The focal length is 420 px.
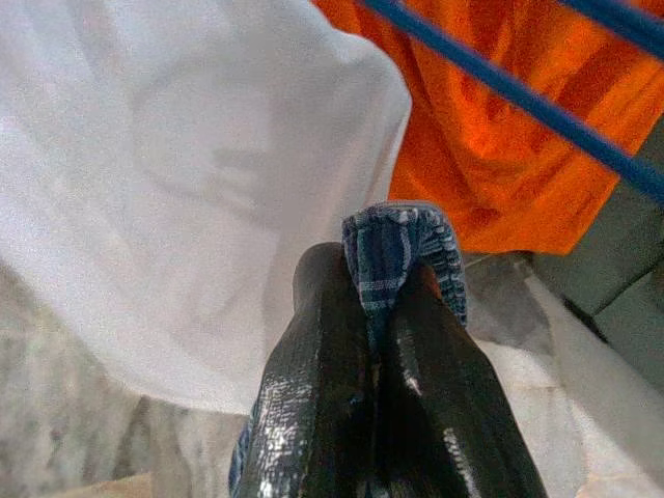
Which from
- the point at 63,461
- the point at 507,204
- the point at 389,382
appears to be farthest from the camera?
the point at 63,461

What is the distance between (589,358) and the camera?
84.0 cm

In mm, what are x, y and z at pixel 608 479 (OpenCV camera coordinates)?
(460, 393, 716)

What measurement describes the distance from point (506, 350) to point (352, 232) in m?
0.86

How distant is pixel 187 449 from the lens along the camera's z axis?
69.4 cm

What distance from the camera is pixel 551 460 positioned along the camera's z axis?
0.73 metres

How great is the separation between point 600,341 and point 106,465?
0.92m

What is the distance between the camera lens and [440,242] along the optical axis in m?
0.09

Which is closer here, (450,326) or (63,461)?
(450,326)

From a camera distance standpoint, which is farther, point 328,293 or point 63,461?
point 63,461

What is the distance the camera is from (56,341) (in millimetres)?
802

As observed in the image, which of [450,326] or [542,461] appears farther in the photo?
[542,461]

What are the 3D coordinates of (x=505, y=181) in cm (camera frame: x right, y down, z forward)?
(16.6, -6.5, 41.5)

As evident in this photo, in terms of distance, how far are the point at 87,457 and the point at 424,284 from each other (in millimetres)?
813

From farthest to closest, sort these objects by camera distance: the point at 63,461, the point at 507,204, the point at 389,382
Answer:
the point at 63,461 > the point at 507,204 > the point at 389,382

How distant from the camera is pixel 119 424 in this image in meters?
0.71

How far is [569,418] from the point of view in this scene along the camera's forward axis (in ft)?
2.54

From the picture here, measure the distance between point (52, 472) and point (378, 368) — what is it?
0.83 metres

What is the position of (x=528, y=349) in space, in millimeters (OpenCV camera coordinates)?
(383, 203, 844)

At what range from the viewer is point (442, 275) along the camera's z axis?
0.09 m

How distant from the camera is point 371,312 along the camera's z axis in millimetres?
71

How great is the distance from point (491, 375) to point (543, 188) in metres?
0.41
